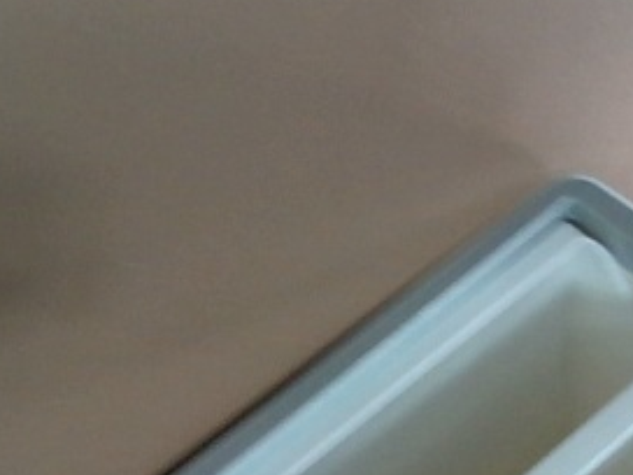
Q1. I need to know: is the surface at (3, 320) over 380 mm from the camera? (Y/N)
A1. N

Q2. Find the depth of the surface at (185, 192). Use millimetres.
A2. 240 mm

Q3. Work out how far the surface at (77, 315) is from the surface at (185, 192). Use millimetres.
A3. 44 mm

Q4. Between the surface at (115, 278) and the surface at (452, 208), which is at greater depth?
A4. the surface at (452, 208)

Q5. Please estimate how far the surface at (452, 208) lies from the surface at (322, 84). Use millimetres.
A5. 93 mm

Q6. What is the depth value of the surface at (322, 84)? Use millimetres.
A6. 246 mm

Q7. What's the depth of the surface at (77, 315) in this frame? Use millimetres.
A7. 243 mm

